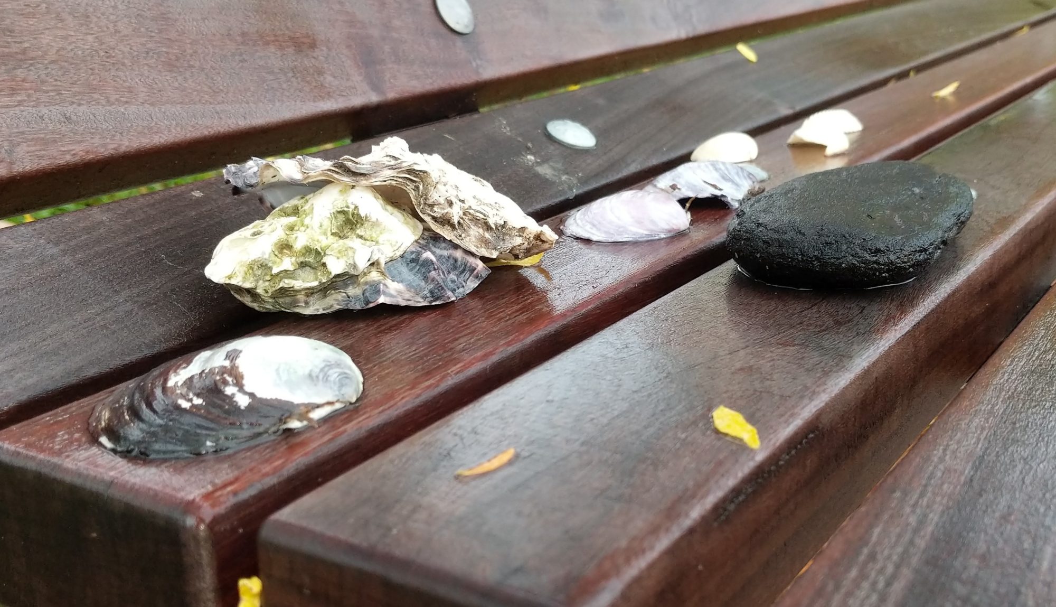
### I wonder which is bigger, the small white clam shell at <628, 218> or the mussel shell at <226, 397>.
The mussel shell

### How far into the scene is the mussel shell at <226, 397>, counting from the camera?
14.6 inches

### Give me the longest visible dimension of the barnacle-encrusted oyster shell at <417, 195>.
4.6 inches

